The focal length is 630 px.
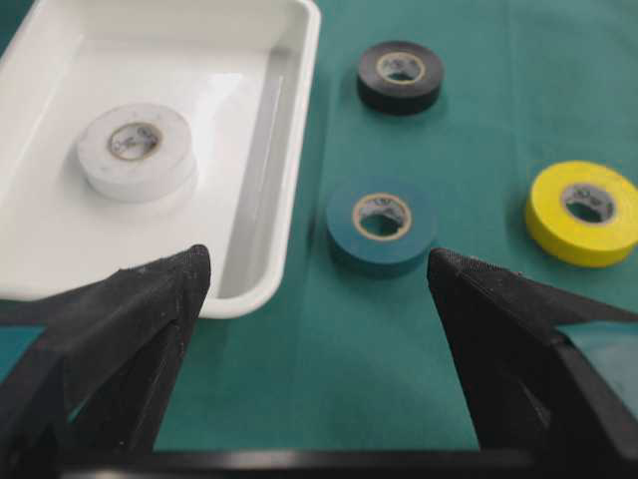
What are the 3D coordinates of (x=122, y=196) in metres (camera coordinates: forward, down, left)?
(0.428, -0.024, 0.131)

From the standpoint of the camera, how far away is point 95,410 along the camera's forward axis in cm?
12.7

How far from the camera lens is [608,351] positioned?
0.093 meters

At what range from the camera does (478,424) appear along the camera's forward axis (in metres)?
0.132

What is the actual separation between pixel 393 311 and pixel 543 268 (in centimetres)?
10.5

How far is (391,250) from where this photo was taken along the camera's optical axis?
1.296ft

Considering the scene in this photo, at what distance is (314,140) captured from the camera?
476mm

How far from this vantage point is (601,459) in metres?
0.086

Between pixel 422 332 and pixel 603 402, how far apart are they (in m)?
0.296

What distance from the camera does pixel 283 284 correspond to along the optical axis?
400 mm

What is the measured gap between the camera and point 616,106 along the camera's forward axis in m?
0.505

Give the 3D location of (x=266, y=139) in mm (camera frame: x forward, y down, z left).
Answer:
(473, -69, 37)

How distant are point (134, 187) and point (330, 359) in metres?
0.174

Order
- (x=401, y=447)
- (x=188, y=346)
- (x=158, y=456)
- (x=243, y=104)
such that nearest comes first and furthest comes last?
(x=158, y=456)
(x=401, y=447)
(x=188, y=346)
(x=243, y=104)

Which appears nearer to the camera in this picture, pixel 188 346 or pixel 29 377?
pixel 29 377

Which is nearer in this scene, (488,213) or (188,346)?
(188,346)

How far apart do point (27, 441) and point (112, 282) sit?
4.3 centimetres

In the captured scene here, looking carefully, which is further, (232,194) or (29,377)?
(232,194)

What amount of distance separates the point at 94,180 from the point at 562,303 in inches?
14.60

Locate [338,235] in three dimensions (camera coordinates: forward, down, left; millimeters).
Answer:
(402, 2, -14)

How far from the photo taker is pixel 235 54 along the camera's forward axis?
1.745ft

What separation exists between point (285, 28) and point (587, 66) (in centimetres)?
25.4

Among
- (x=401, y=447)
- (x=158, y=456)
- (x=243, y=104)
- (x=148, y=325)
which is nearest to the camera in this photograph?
(x=158, y=456)
